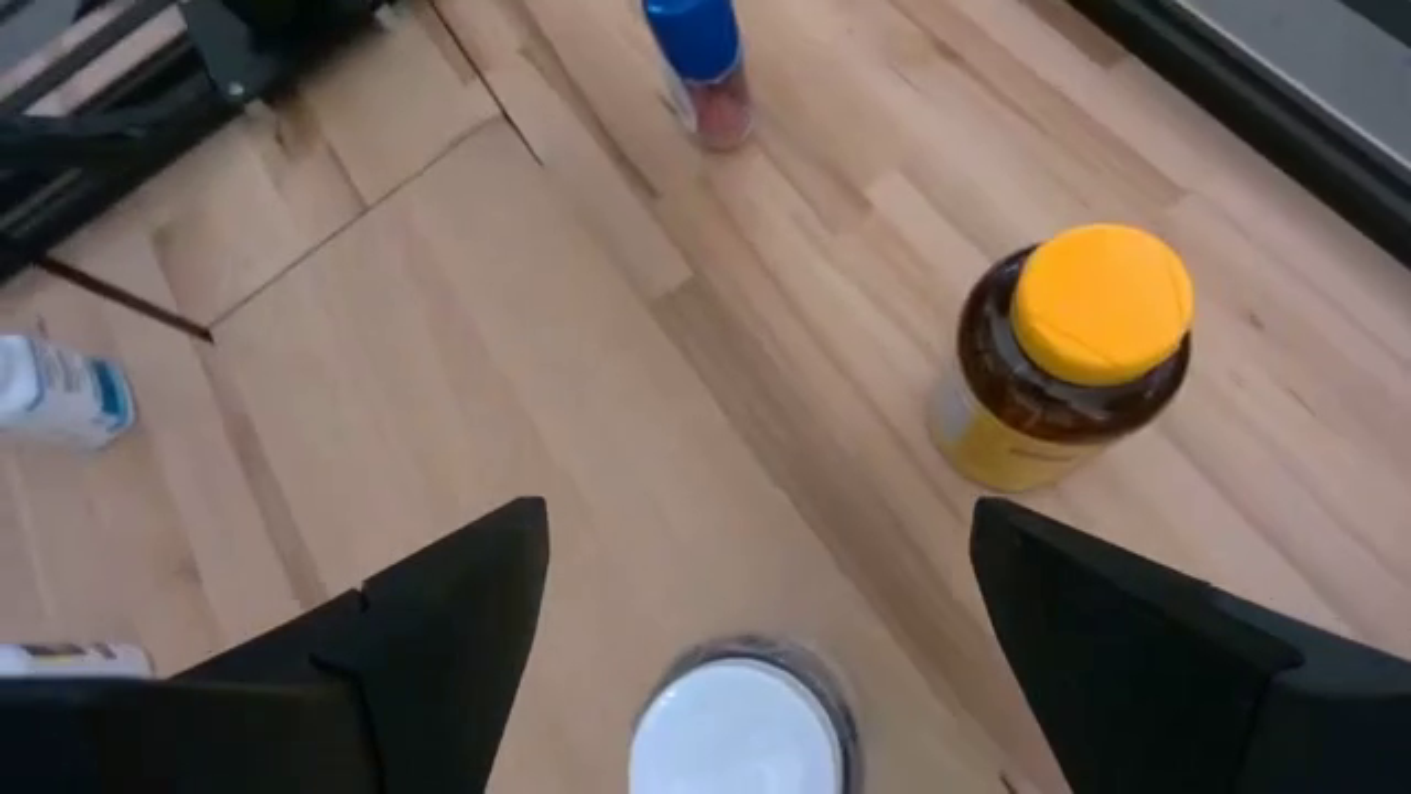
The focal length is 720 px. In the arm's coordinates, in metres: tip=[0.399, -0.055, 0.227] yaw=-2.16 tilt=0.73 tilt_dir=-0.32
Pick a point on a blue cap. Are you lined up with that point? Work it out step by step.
Blue cap: at (702, 45)
Spot straight below the gripper: (838, 606)
Error right in the picture ≈ -0.044 m
Error up in the picture ≈ 0.250 m
Picture right, in the arm's axes = (cos(yaw), sin(yaw)) = (cos(-2.16), sin(-2.16)) = (-0.556, -0.831)
Picture up, in the arm's axes = (-sin(yaw), cos(yaw)) = (0.831, -0.556)
Move = error right × picture right + error up × picture up = -0.044 × (-0.556, -0.831) + 0.250 × (0.831, -0.556) = (0.232, -0.102) m
Goal = tip + move = (0.399, -0.055) + (0.232, -0.102) = (0.631, -0.157) m
Distance to move = √(0.232² + (-0.102)²) = 0.253 m
Lined up (within 0.02 m)? 0.253 ≥ 0.02, so no
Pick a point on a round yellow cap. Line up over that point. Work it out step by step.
Round yellow cap: at (1105, 298)
Spot straight below the gripper: (838, 606)
Error right in the picture ≈ 0.085 m
Error up in the picture ≈ 0.078 m
Picture right, in the arm's axes = (cos(yaw), sin(yaw)) = (cos(-2.16), sin(-2.16)) = (-0.556, -0.831)
Picture up, in the arm's axes = (-sin(yaw), cos(yaw)) = (0.831, -0.556)
Move = error right × picture right + error up × picture up = 0.085 × (-0.556, -0.831) + 0.078 × (0.831, -0.556) = (0.018, -0.114) m
Goal = tip + move = (0.399, -0.055) + (0.018, -0.114) = (0.417, -0.169) m
Distance to move = √(0.018² + (-0.114)²) = 0.115 m
Lined up to begin with (within 0.02 m)? 0.115 ≥ 0.02, so no
